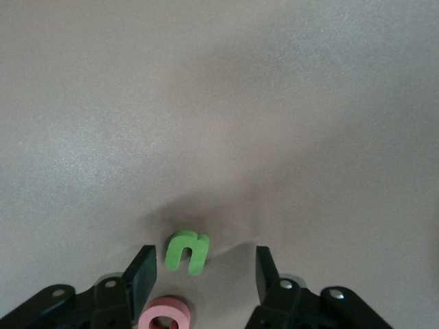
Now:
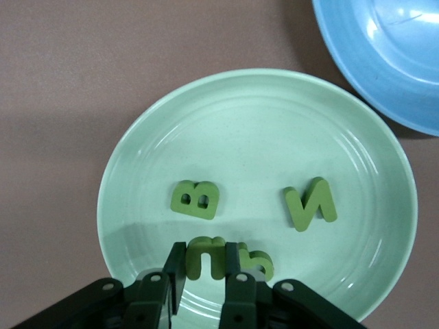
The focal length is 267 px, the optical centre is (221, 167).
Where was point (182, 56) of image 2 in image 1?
out of view
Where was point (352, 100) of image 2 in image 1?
out of view
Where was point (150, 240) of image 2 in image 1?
out of view
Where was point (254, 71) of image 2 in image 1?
out of view
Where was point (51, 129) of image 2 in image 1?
[397, 263]
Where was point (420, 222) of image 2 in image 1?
out of view
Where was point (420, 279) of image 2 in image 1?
out of view
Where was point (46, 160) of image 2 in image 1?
[396, 294]
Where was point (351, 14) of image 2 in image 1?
out of view
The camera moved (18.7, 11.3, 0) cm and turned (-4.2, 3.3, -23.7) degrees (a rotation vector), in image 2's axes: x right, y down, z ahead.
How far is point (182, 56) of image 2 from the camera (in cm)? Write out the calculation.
In image 1: out of view, so can't triangulate
Depth by eye: about 16.4 cm
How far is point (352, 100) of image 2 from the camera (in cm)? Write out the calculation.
In image 1: out of view, so can't triangulate
Depth by eye: about 14.0 cm
